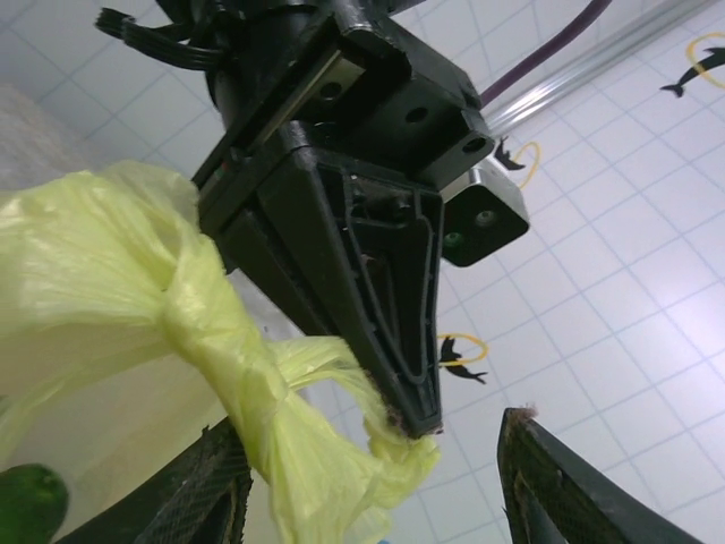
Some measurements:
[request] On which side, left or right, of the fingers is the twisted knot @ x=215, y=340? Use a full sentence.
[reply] The side of the gripper that the twisted knot @ x=215, y=340 is on is the left.
